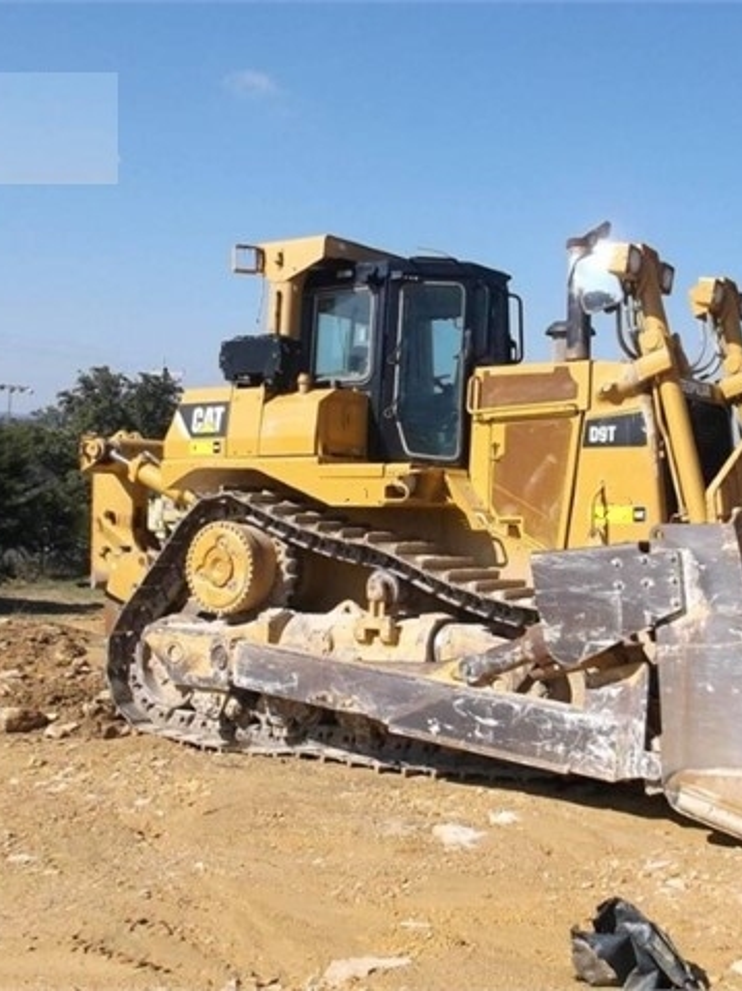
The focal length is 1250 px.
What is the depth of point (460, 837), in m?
5.527
